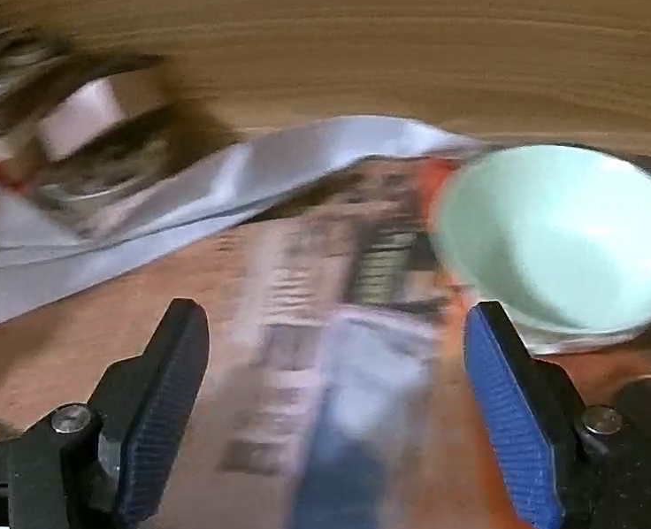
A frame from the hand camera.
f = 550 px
Query: More than 0.2 meters between the camera and the green bowl @ (570, 241)?
Result: yes
Query: point (542, 451) or point (594, 58) nearer to camera
Result: The closer one is point (542, 451).
Query: Which of the two, point (388, 462) or point (310, 271), is further from the camera?
Result: point (310, 271)
Query: How far is point (105, 224) from where the picture was taken (meters)?
Result: 0.366 meters from the camera.
